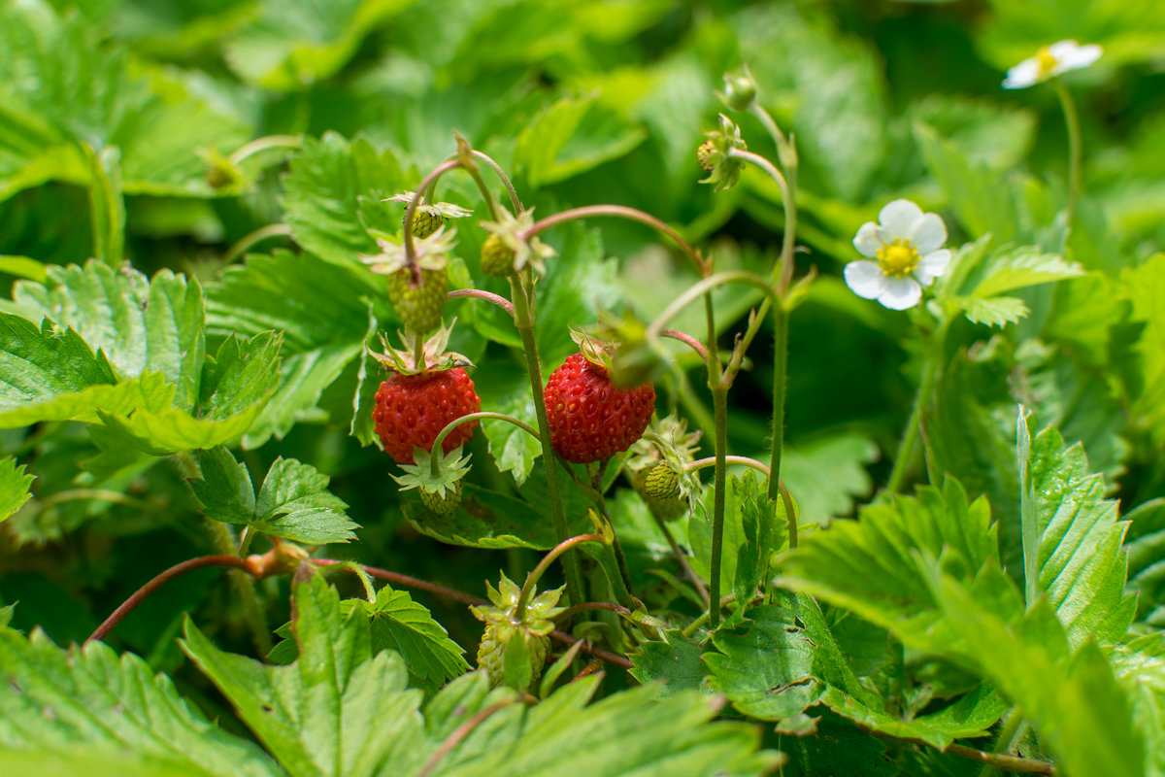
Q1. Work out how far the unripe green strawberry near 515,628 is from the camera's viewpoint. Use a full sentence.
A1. The distance between the lens and the unripe green strawberry near 515,628 is 12.4 centimeters.

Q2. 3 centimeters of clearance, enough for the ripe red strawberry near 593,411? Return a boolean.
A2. true

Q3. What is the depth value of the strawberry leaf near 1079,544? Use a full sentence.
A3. Seen from the camera, the strawberry leaf near 1079,544 lies at a depth of 13.5 centimeters.

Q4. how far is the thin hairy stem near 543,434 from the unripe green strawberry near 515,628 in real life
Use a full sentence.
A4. The thin hairy stem near 543,434 lies at a distance from the unripe green strawberry near 515,628 of about 2.1 centimeters.

